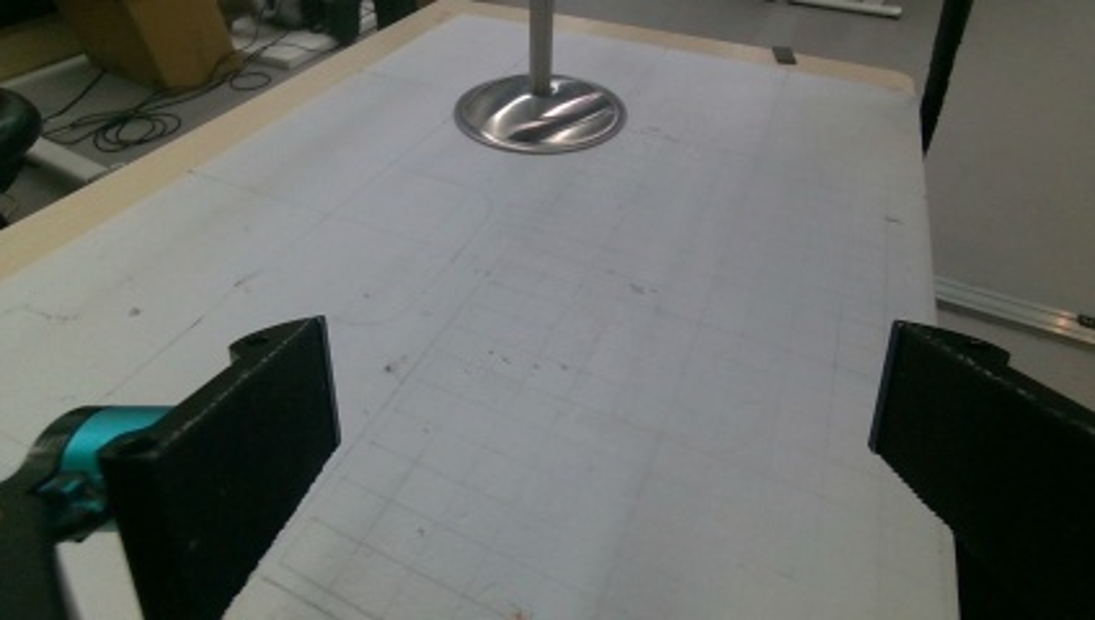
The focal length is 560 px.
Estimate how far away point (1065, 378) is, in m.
1.077
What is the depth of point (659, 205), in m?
0.392
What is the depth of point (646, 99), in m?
0.513
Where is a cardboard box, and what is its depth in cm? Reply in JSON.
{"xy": [158, 42], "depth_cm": 186.6}
